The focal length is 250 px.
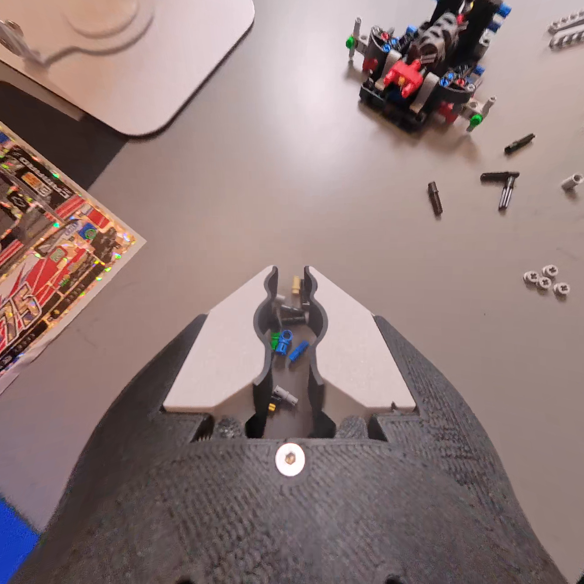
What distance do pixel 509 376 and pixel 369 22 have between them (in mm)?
299

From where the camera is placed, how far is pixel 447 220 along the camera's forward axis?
0.177 m

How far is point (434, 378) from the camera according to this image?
2.82 inches

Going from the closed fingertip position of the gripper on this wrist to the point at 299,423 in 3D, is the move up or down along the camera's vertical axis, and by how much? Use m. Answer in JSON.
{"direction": "down", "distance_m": 0.098}

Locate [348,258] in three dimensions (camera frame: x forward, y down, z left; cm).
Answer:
(17.4, -2.3, -4.0)

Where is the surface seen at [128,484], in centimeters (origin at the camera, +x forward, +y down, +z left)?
(4.7, 3.7, 3.1)

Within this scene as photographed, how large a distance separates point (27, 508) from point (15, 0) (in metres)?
0.406

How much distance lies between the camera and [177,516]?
0.043 m

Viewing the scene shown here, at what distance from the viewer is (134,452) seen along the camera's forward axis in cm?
5.5

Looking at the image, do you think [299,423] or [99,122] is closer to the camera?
[299,423]

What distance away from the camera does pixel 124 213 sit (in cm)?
18.5

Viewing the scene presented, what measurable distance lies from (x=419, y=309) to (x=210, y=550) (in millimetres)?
164

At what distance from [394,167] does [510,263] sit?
0.106 m

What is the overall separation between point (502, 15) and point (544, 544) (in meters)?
0.328

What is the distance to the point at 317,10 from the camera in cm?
21.5

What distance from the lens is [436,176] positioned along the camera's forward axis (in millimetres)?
183

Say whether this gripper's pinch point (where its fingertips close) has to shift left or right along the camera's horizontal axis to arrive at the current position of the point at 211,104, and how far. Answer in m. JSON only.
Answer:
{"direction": "left", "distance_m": 0.066}

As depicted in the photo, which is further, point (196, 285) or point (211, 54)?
point (211, 54)

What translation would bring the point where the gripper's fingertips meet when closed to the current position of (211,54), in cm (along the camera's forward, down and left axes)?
(5.3, -18.5, 6.7)

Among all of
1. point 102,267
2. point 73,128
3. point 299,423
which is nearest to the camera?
point 299,423

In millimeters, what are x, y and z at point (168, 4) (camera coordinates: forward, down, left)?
(216, -254, 109)

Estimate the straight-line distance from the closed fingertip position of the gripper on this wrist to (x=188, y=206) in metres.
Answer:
0.098

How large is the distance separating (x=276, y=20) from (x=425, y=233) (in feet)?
0.747

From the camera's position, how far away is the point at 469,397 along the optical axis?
0.155 meters

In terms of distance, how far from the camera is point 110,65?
20.6 cm

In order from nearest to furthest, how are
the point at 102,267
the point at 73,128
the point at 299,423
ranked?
1. the point at 299,423
2. the point at 102,267
3. the point at 73,128
